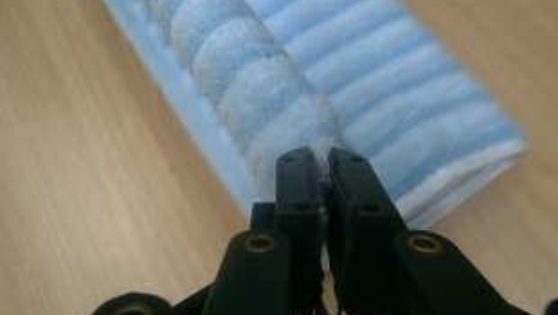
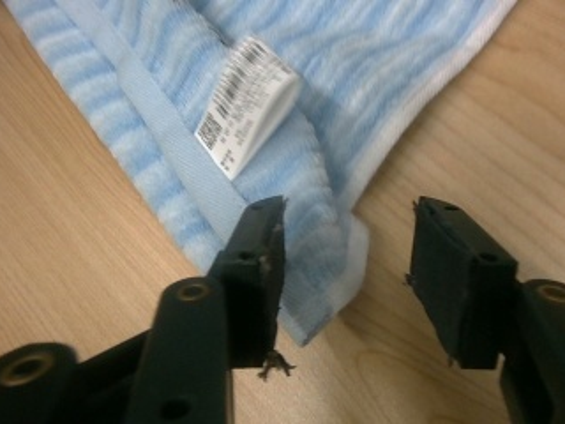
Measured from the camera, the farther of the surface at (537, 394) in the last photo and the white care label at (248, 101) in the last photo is the white care label at (248, 101) in the last photo.
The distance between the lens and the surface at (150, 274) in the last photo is 15.7 centimetres.
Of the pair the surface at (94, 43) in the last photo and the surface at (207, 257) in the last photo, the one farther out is the surface at (94, 43) in the last photo.
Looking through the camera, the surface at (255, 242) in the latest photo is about 8.0 centimetres away.
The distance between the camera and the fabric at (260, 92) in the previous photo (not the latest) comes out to 14.2 centimetres.
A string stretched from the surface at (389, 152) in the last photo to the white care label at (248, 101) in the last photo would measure 6.0 centimetres.
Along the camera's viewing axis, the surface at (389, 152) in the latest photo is 14.7 centimetres out.
